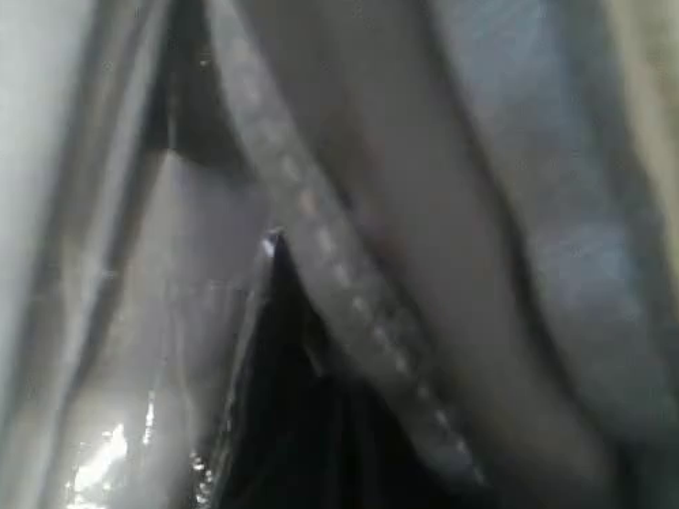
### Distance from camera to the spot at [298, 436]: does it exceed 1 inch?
yes

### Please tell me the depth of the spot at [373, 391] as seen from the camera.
Roughly 10.8 centimetres.

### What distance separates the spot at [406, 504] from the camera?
Approximately 7.7 centimetres.

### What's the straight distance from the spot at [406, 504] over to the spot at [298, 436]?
~2.1 centimetres

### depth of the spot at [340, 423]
Somewhere near 9.8 centimetres.

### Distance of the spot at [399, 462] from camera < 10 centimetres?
yes

